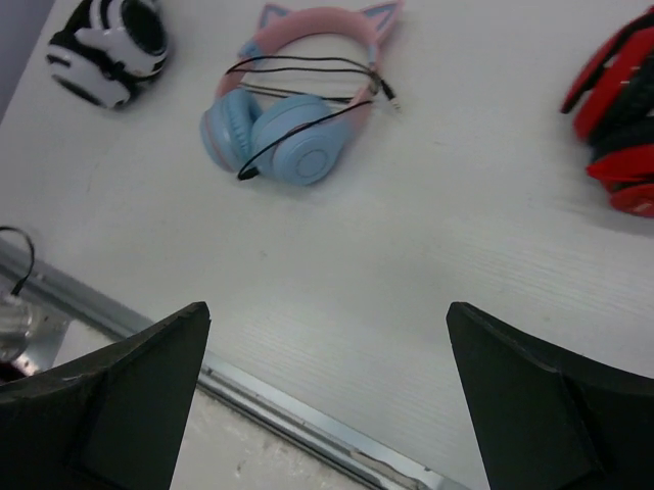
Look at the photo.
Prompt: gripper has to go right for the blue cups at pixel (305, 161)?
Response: Nope.

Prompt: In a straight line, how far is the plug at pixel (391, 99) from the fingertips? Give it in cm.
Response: About 31 centimeters.

